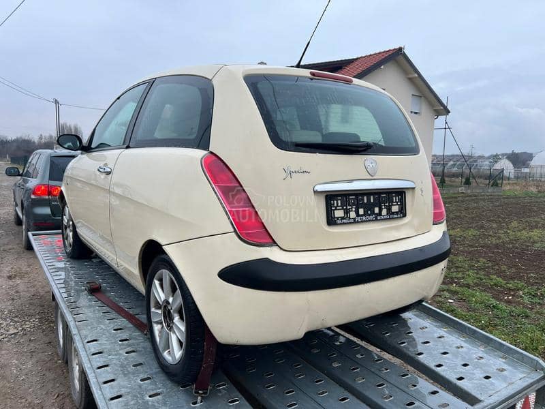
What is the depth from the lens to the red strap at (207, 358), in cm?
191.7
